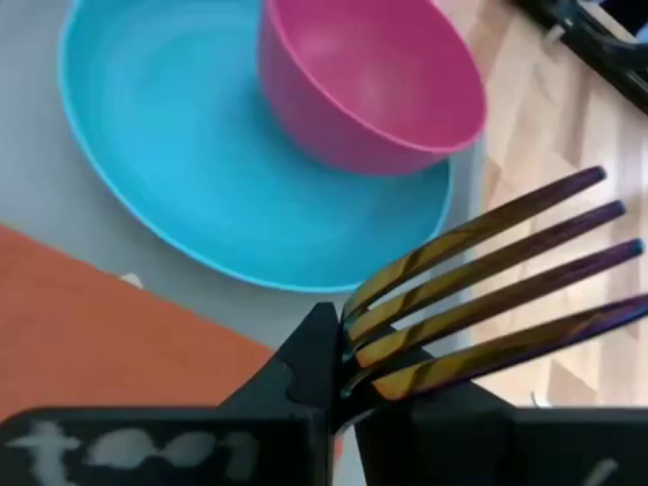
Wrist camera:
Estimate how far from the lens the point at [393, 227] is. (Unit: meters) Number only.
0.305
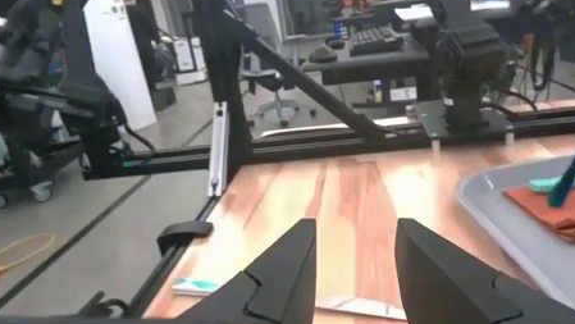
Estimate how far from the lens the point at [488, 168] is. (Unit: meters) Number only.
0.517
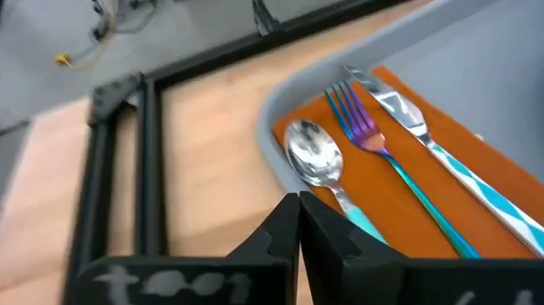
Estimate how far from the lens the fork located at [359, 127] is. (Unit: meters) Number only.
0.241
